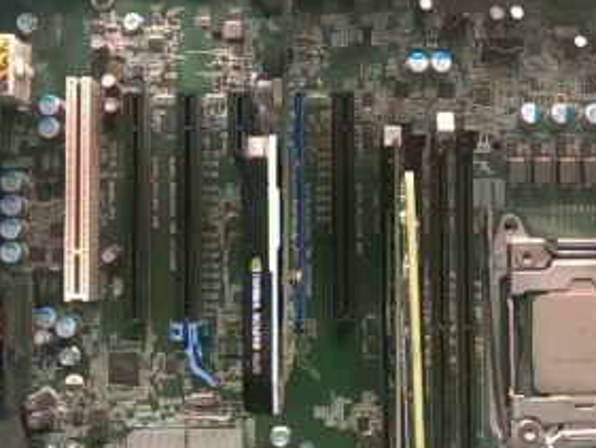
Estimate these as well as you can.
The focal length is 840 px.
Q1. If I'm looking through this camera, how far away is the CPU socket at (580, 338)?
A1. Approx. 32.7 cm

Q2. please estimate depth for pixel (510, 3)
A2. Approx. 33.8 cm

Q3. Tell me how far into the scene pixel (202, 198) sits, measured from the camera.
A3. Approx. 33.8 cm

Q4. Let me know the depth of pixel (370, 391).
A4. Approx. 33.6 cm

